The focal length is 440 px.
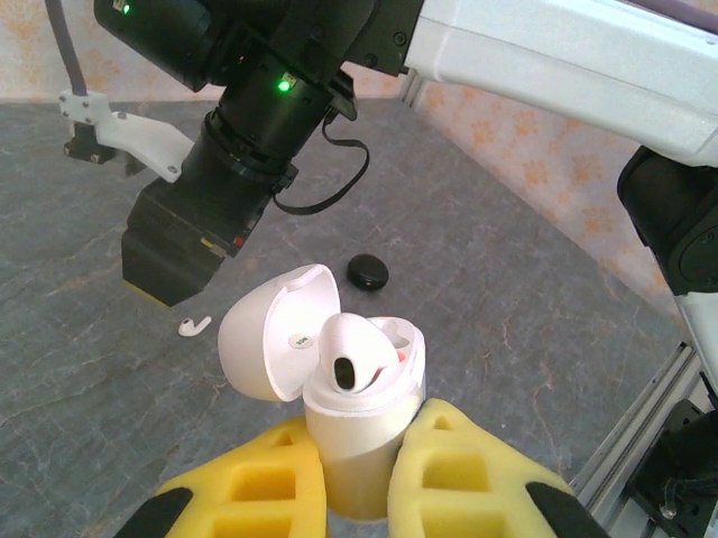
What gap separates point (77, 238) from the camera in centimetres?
42.7

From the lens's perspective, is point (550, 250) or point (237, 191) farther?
point (550, 250)

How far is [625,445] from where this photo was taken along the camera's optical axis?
18.63 inches

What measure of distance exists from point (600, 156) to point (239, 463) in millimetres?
844

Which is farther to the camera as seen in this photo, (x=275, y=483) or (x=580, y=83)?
(x=580, y=83)

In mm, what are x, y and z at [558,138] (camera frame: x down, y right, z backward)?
(-239, 372, -796)

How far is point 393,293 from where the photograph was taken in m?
0.521

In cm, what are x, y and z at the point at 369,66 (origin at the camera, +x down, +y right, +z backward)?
(-10.2, 0.8, -22.0)

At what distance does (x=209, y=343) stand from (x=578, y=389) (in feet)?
1.360

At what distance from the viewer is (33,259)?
395 millimetres

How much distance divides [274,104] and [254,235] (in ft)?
0.924

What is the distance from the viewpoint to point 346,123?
0.796m

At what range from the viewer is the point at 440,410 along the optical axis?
0.085m

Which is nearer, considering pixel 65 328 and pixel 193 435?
pixel 193 435

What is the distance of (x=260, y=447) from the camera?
76 millimetres

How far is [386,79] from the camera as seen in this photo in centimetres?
93.2

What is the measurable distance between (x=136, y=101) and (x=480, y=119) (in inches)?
25.02

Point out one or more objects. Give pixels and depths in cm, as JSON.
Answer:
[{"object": "seated earbud", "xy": [350, 362], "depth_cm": 7.5}, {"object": "white charging case", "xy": [357, 430], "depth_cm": 7.4}]
